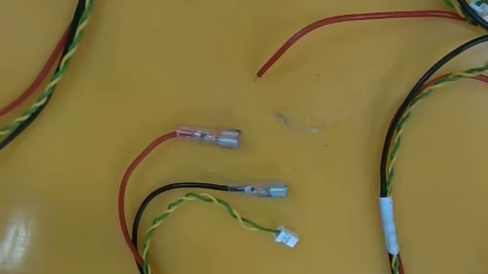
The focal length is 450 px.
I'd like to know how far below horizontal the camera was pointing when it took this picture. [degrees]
75
